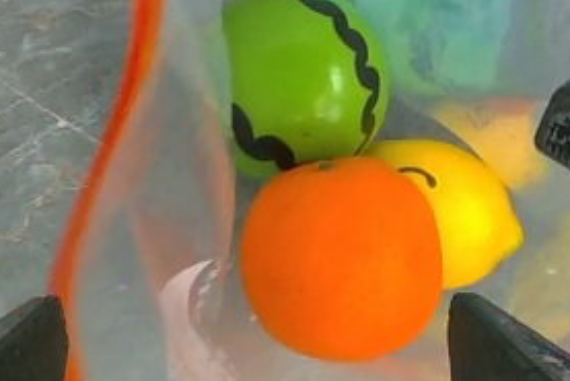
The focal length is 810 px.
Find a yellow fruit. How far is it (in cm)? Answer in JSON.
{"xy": [480, 229], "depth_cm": 32.3}
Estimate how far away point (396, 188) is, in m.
0.288
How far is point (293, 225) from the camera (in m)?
0.287
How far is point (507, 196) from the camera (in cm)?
34.0
